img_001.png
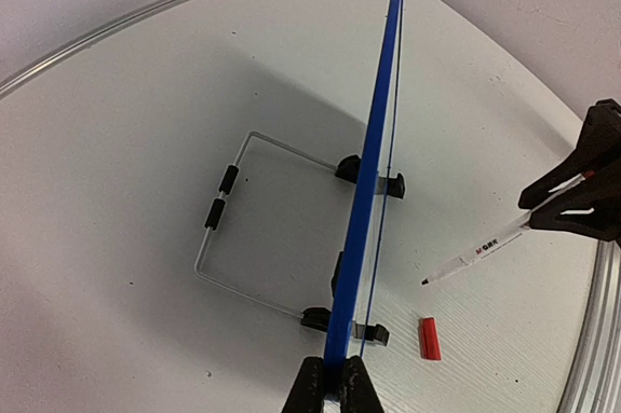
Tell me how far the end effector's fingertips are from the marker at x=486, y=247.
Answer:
0.157m.
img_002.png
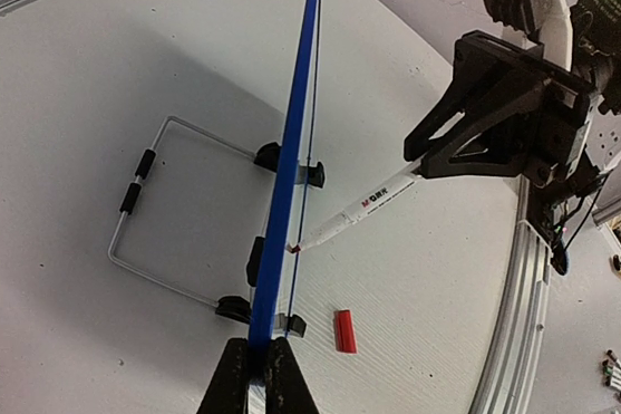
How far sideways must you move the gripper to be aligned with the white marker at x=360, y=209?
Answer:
0.050m to the right or so.
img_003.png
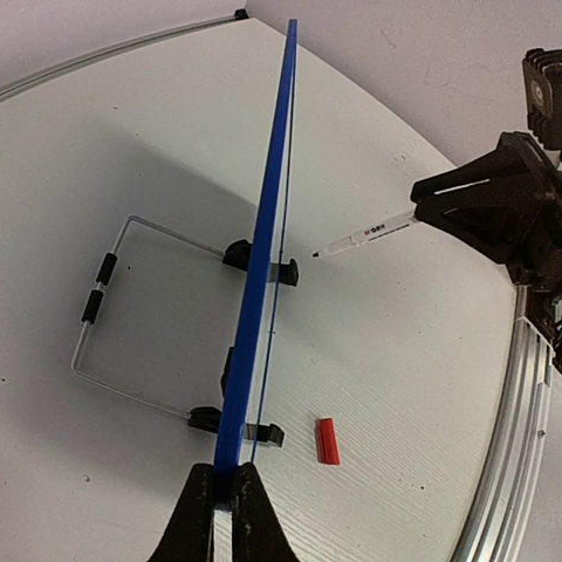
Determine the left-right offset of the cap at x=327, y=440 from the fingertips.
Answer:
About 0.084m to the right.
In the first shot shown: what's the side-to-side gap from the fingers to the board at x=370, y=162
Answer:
For the board at x=370, y=162: 0.010m to the right.
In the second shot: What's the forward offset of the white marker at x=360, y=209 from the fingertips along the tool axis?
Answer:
Estimated 0.098m.
